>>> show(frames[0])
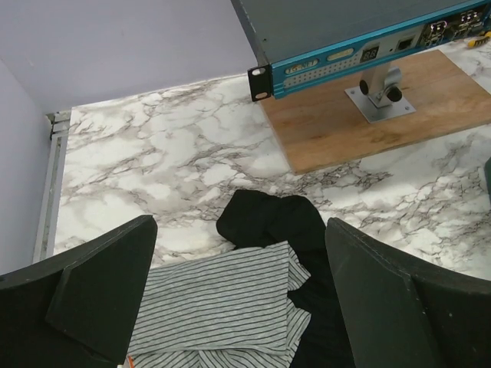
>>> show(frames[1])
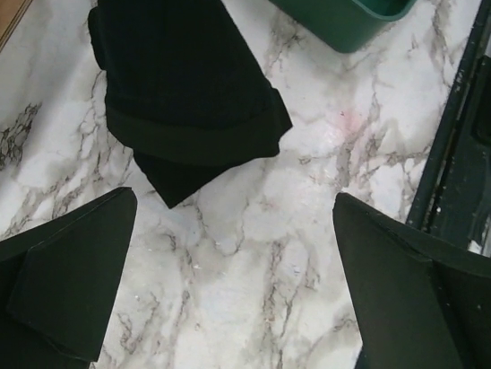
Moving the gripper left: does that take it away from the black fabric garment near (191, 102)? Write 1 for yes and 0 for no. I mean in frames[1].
0
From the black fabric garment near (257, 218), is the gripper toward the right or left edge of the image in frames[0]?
left
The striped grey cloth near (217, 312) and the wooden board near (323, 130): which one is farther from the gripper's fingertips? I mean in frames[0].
the wooden board
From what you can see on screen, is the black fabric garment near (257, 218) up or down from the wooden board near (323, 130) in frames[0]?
down
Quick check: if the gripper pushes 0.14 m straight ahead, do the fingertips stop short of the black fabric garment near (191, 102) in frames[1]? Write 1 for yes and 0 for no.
0
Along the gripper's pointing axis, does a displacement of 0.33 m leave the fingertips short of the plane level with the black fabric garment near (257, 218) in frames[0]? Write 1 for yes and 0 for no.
0
